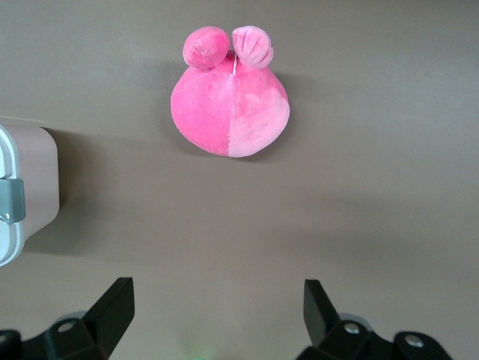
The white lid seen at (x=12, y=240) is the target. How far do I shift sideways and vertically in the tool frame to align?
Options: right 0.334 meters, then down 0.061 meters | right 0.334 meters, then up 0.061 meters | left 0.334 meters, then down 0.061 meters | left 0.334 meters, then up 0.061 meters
left 0.334 meters, then down 0.061 meters

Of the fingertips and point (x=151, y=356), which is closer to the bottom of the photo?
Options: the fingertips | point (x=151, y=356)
point (x=151, y=356)

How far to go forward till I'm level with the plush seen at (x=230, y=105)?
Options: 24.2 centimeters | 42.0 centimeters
24.2 centimeters

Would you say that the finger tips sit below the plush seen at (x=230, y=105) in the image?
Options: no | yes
yes

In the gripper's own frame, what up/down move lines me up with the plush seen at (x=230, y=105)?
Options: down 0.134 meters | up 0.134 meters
up 0.134 meters

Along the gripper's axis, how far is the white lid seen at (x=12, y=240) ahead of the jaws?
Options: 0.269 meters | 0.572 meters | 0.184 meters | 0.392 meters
0.269 meters

